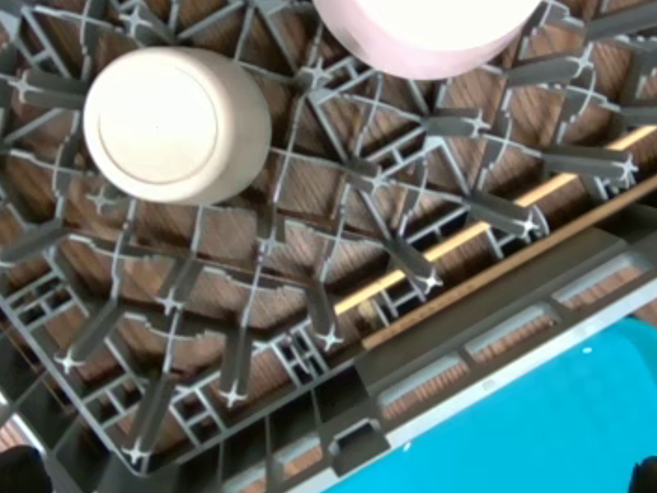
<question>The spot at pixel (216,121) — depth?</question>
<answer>Depth: 0.230 meters.</answer>
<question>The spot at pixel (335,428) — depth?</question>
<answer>Depth: 0.309 meters.</answer>
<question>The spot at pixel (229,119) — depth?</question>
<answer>Depth: 0.233 meters.</answer>
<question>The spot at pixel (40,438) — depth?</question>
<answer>Depth: 0.306 meters.</answer>
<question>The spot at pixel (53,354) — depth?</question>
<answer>Depth: 0.344 meters.</answer>
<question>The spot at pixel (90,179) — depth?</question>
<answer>Depth: 0.334 meters.</answer>
